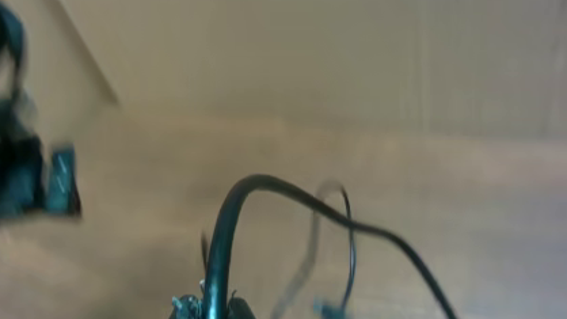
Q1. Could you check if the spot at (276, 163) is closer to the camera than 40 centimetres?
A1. No

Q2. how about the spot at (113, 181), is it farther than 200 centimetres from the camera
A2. No

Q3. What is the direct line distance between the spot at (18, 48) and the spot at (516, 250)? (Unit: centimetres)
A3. Approximately 51.9 centimetres

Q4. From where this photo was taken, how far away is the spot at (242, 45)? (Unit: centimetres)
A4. Approximately 70.5 centimetres

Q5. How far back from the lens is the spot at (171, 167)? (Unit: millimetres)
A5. Approximately 771 millimetres

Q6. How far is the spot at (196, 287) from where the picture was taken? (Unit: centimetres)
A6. Approximately 58.1 centimetres

